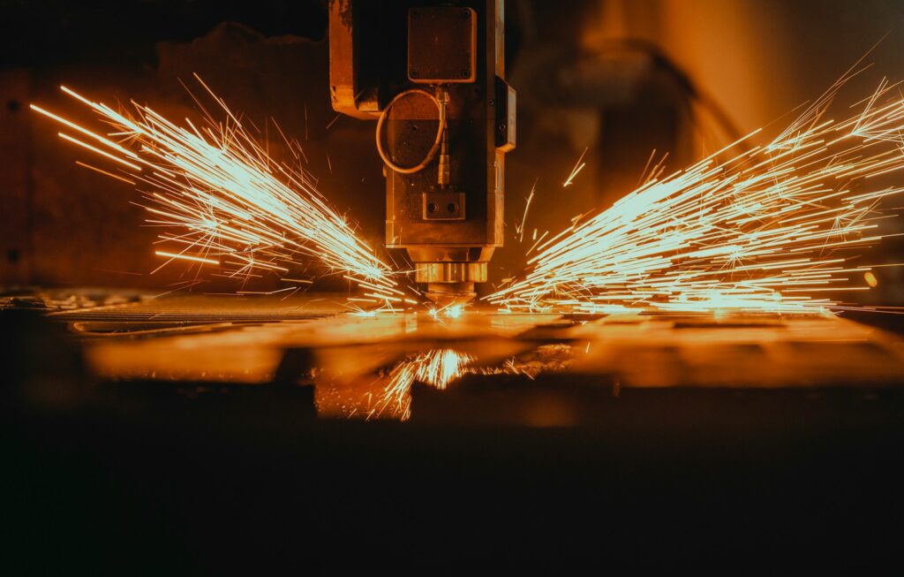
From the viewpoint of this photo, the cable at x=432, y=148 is 83.9 cm away.
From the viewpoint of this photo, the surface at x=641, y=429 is 61.4 cm away.
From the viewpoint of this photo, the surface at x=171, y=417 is 62.9 cm away.
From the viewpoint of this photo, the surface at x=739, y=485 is 60.1 cm away.
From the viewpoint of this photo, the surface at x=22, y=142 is 120.5 cm away.
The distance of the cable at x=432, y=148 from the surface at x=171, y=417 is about 35.1 cm.
